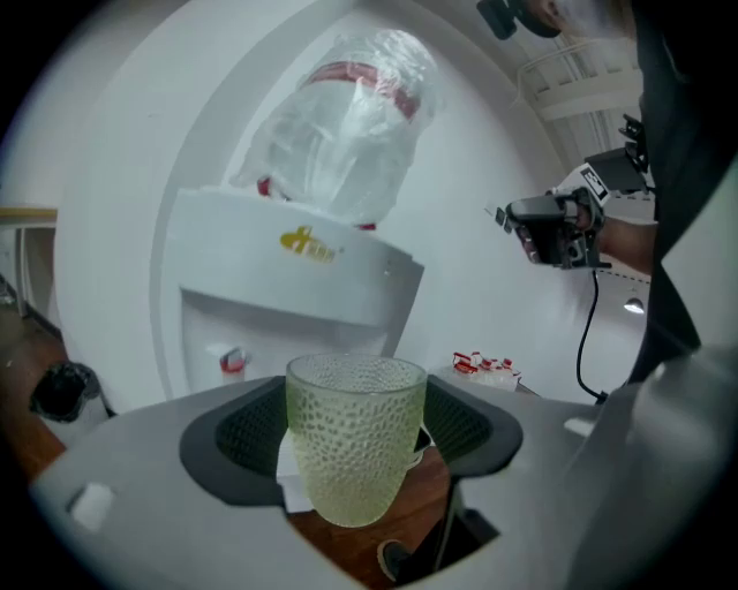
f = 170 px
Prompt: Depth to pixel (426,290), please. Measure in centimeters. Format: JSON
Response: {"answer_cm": 78.1}

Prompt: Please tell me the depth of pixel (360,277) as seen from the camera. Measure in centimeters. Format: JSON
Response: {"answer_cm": 18.6}

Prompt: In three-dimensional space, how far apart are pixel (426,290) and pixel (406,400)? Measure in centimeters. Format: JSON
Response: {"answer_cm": 75.1}

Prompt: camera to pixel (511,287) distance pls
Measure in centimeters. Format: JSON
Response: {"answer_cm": 109.4}

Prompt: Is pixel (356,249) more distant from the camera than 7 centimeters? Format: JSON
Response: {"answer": true}

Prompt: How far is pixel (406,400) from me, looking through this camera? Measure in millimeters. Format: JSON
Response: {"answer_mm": 72}

